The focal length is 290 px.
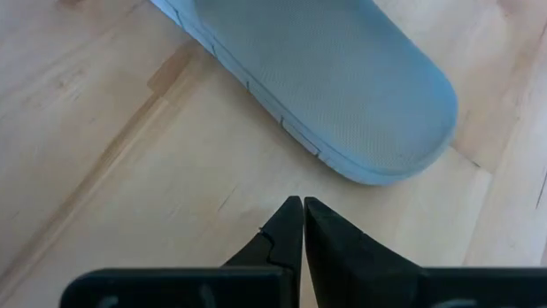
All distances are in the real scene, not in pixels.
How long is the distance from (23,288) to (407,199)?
186mm

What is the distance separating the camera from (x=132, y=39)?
15.4 centimetres

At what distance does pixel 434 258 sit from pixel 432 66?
0.388ft

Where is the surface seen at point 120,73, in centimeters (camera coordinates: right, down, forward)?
(-7.8, -4.1, 14.8)

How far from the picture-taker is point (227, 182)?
0.471ft

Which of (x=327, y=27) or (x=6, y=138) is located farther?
(x=327, y=27)

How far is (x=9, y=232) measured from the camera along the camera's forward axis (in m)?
0.12

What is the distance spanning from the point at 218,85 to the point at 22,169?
0.319 ft

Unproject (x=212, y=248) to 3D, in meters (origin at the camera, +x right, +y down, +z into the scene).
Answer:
(-0.028, 0.044, 0.134)

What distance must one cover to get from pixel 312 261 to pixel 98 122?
12.0 cm

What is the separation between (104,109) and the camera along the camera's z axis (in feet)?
0.46

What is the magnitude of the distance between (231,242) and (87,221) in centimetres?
6.5

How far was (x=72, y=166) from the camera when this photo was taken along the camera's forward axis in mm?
132

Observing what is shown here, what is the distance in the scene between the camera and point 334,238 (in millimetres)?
70

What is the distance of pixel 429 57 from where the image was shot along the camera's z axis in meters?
0.19

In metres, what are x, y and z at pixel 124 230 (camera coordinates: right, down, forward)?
(-0.067, 0.035, 0.129)

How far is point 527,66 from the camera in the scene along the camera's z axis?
0.21 m

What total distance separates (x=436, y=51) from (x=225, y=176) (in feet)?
0.54

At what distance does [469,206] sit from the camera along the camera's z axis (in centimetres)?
16.7
